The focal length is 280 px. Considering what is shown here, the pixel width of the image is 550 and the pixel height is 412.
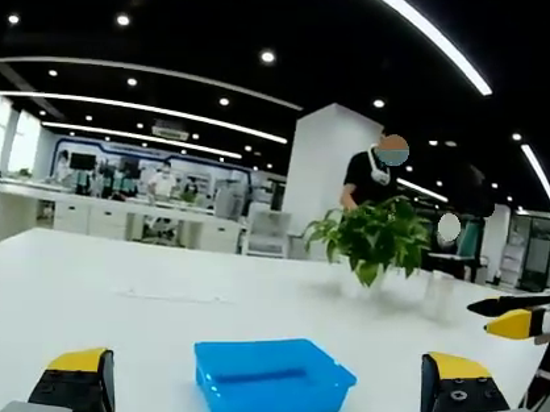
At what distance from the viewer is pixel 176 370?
0.998ft

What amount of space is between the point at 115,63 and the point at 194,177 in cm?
293.2

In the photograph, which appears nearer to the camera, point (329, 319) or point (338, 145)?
point (329, 319)

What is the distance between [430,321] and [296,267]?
625mm

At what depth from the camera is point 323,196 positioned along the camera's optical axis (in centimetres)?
340.3

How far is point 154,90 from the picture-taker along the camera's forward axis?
4.198 m

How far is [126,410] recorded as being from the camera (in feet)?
0.657

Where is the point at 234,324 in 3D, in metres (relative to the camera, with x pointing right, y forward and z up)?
(-0.077, 0.497, -0.227)

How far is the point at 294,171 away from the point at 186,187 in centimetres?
251.3

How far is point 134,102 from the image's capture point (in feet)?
14.987

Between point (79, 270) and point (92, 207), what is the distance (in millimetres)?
2118

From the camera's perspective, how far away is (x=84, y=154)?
4543 millimetres

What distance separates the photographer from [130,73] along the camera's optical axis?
3.502 meters

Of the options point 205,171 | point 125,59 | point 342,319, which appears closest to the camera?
point 342,319

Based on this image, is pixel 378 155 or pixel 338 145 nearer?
pixel 378 155

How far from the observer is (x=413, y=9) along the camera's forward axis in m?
1.453

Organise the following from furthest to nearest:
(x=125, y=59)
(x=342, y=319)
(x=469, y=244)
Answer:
(x=125, y=59) > (x=469, y=244) > (x=342, y=319)

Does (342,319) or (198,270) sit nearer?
(342,319)

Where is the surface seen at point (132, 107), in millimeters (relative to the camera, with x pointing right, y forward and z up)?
(-2710, 4578, 1923)

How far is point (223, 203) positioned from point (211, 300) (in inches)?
122.18

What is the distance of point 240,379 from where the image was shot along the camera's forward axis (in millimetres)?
309

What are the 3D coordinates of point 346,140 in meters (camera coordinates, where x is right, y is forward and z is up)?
(0.951, 3.540, 0.878)

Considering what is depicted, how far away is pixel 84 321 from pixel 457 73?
3.392 metres
